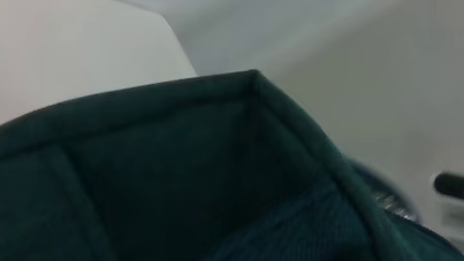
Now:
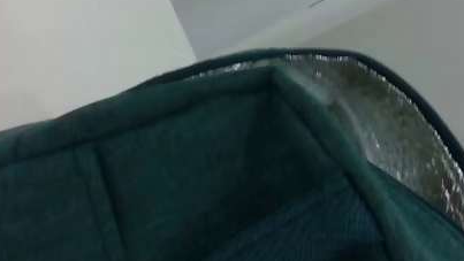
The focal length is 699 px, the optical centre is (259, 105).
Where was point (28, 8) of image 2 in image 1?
[37, 82]
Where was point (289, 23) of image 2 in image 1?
[299, 34]
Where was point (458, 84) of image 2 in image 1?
out of view
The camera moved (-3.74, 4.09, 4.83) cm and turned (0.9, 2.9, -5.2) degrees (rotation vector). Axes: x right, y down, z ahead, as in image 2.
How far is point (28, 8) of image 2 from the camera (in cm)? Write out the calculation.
Match in image 1: (37, 82)
Lens distortion: small
Corrected for the turn = (37, 82) rotated by (-0.9, -2.9, 5.2) degrees = (0, 71)
Parallax in y = 71 - 8 = 63 px
Pixels from centre = 71 - 105 = -34 px
Depth = (focal length * move down - pixels from centre * move ahead) / parallax = (699 * 4.09 - (-34) * 4.83) / 63 = (2858.91 - (-164.22)) / 63 = 3023.13 / 63 = 48.0 cm
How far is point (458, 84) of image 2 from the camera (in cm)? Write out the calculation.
Match in image 1: out of view, so can't triangulate
Depth by eye ~ 148.6 cm
